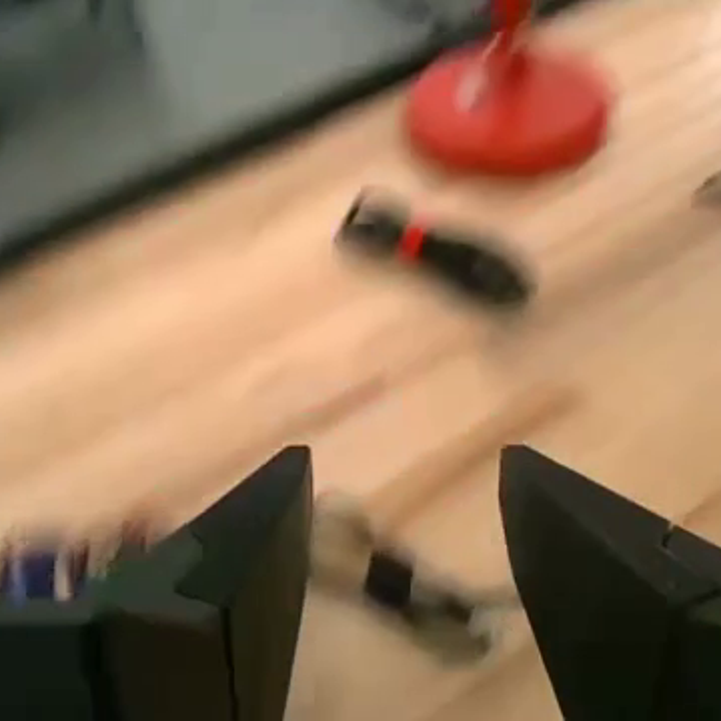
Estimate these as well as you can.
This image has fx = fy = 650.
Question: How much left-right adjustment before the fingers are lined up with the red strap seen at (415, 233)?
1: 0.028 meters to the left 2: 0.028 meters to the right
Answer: 2: 0.028 meters to the right

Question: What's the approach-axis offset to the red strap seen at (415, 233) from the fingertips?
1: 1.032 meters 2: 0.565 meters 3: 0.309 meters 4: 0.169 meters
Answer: 3: 0.309 meters

